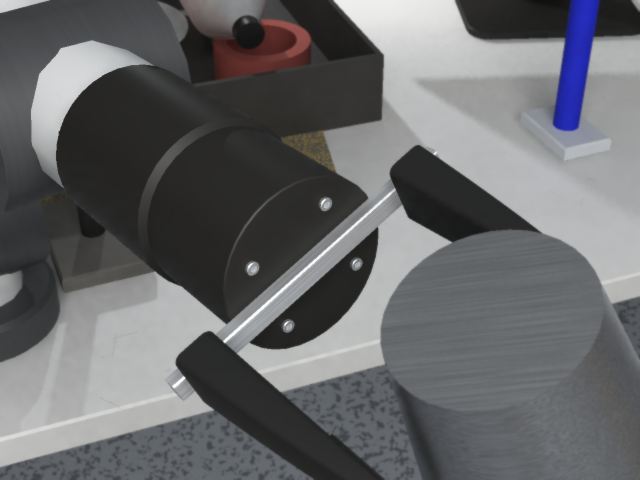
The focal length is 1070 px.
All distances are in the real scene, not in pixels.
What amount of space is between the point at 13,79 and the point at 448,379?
0.28 m

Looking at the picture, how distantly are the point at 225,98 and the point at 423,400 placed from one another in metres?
0.81

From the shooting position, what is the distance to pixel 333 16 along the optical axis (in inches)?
46.15

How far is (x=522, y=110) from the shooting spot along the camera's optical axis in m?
1.13

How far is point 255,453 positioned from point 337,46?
29.08 inches

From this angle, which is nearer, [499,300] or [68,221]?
[499,300]

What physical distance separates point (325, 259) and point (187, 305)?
515 millimetres

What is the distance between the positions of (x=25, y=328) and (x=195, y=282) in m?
0.47

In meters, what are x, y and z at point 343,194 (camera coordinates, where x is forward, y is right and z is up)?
(0.371, 0.008, 0.016)

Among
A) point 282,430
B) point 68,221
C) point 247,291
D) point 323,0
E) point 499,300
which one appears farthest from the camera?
point 323,0

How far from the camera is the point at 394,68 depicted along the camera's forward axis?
1.21 meters

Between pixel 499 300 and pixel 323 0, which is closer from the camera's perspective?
pixel 499 300

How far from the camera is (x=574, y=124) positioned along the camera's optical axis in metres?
1.06

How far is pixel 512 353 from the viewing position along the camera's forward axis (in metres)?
0.25

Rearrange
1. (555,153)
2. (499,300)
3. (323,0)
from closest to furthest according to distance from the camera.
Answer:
(499,300)
(555,153)
(323,0)

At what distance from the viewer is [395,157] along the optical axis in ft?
3.46

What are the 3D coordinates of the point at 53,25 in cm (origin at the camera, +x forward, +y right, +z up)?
(48.0, -12.0, 9.7)

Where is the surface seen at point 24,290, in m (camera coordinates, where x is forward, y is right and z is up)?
(0.830, -0.230, -0.039)

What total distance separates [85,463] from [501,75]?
0.90 m

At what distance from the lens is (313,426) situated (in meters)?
0.31

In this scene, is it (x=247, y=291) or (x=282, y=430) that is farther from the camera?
(x=247, y=291)

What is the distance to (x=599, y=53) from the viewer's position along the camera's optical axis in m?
1.24

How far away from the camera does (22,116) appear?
1.514 ft
